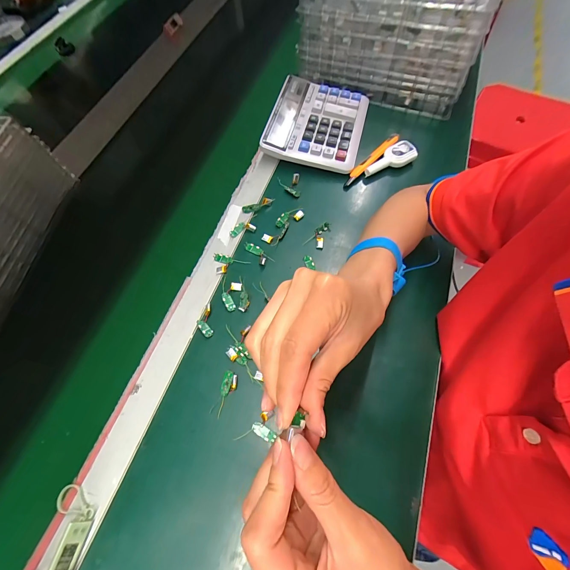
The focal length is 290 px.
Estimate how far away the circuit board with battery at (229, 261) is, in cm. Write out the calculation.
Edges: (214, 254), (250, 263)
Real span ≈ 5.4 cm
Span in pixels = √((250 − 214)² + (263 − 254)²) = 37 px
Distance = focal length × real span / span in pixels = 290 × 5.4 / 37 = 42.3 cm
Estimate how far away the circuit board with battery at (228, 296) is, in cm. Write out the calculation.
Edges: (236, 283), (228, 312)
Real span ≈ 4.1 cm
Span in pixels = √((236 − 228)² + (312 − 283)²) = 30 px
Distance = focal length × real span / span in pixels = 290 × 4.1 / 30 = 39.6 cm
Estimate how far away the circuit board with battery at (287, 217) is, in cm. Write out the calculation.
Edges: (275, 224), (303, 212)
Real span ≈ 4.7 cm
Span in pixels = √((303 − 275)² + (224 − 212)²) = 30 px
Distance = focal length × real span / span in pixels = 290 × 4.7 / 30 = 45.4 cm
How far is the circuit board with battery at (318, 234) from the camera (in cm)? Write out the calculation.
Edges: (303, 244), (329, 224)
Real span ≈ 4.9 cm
Span in pixels = √((329 − 303)² + (244 − 224)²) = 33 px
Distance = focal length × real span / span in pixels = 290 × 4.9 / 33 = 43.1 cm
